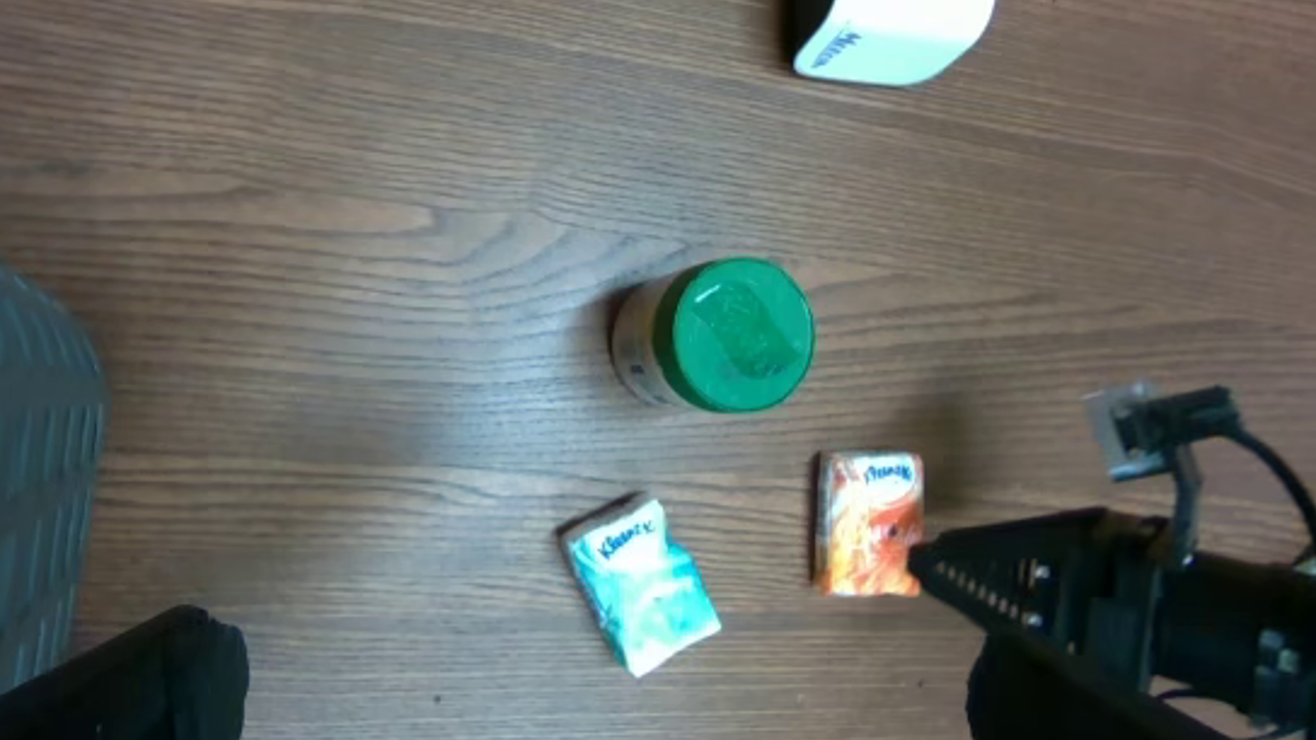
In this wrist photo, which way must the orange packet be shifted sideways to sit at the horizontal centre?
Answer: left
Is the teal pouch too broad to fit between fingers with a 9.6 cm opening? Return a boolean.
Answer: false
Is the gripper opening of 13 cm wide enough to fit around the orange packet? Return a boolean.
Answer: true
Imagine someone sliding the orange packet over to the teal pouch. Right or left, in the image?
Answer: left
